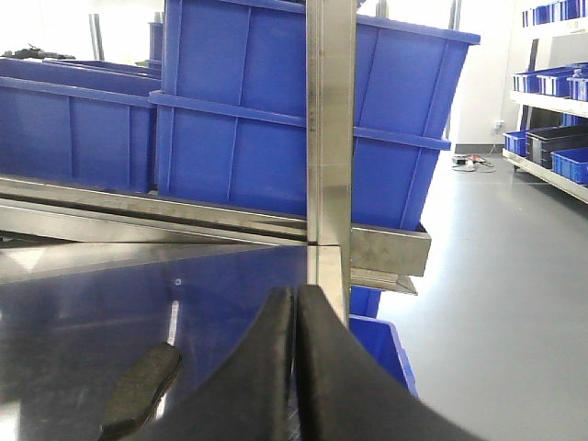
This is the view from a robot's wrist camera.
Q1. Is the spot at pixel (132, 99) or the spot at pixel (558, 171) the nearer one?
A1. The spot at pixel (132, 99).

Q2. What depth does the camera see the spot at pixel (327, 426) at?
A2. About 6.3 centimeters.

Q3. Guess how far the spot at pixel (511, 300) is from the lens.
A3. About 203.9 centimeters.

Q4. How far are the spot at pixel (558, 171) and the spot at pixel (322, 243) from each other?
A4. About 309.4 centimeters.

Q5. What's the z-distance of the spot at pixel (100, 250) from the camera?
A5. About 64.7 centimeters.

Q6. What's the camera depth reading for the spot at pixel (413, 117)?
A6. About 69.0 centimeters.

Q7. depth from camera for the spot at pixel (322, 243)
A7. About 65.7 centimeters.

